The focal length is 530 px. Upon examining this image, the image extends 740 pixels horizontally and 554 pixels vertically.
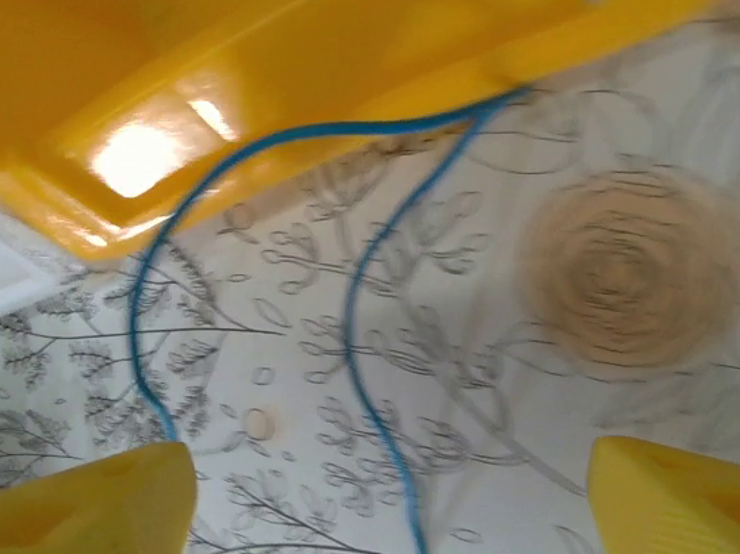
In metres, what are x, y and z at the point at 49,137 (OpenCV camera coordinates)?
(-0.054, -0.024, 0.090)

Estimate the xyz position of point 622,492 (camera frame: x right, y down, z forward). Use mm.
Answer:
(40, 34, 82)

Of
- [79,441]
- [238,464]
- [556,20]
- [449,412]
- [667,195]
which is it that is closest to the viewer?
[556,20]

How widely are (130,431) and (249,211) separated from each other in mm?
81

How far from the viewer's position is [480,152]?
10.8 cm

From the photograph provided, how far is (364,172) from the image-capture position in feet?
0.392

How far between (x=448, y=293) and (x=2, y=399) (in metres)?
0.167

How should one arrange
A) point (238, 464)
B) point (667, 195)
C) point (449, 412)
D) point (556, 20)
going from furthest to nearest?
point (238, 464), point (449, 412), point (667, 195), point (556, 20)

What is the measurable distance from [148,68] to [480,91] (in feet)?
0.175

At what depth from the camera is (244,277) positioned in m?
0.137

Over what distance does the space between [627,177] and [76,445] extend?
178 mm

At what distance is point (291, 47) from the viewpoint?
0.078 meters

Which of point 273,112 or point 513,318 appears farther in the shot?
point 513,318

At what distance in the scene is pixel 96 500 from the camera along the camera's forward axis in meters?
0.072

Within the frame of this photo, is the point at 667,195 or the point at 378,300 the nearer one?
the point at 667,195

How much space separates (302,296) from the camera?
0.428 feet

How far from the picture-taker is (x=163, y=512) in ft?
0.278

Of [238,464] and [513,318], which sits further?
[238,464]

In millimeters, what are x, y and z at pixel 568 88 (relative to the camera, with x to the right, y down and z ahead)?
(38, -36, 99)

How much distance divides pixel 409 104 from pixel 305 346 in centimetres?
6.9

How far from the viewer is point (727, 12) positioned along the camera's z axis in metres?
0.087

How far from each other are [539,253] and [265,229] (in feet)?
0.217

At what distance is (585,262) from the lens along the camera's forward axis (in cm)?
10.2
